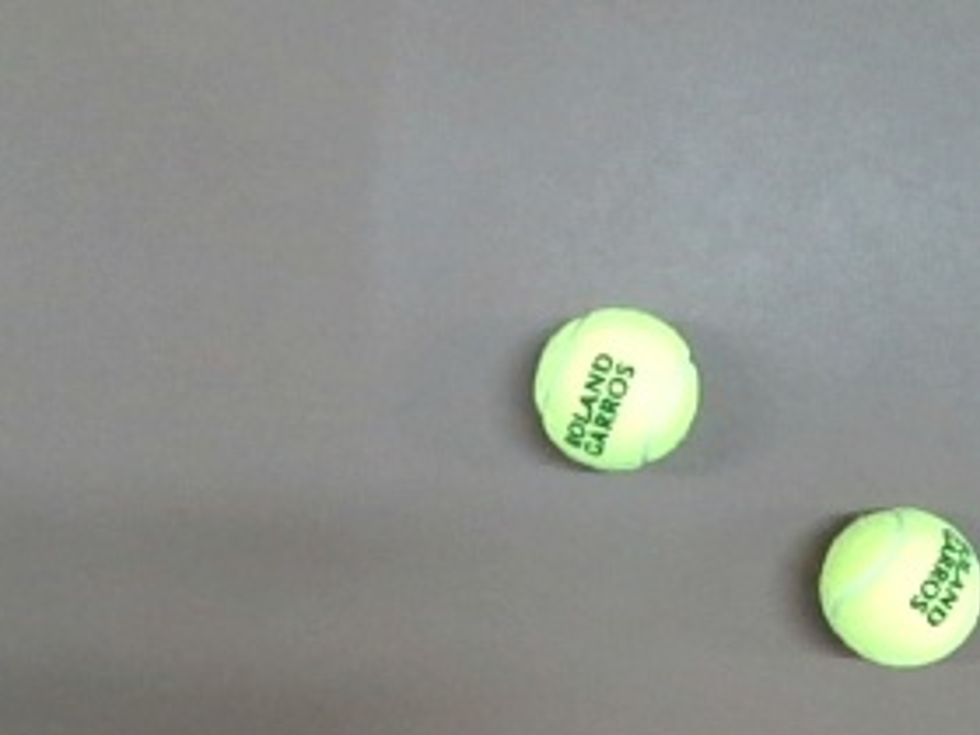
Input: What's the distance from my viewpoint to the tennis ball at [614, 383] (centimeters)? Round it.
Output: 54 centimeters.
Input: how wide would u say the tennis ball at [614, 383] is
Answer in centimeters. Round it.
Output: 7 centimeters.
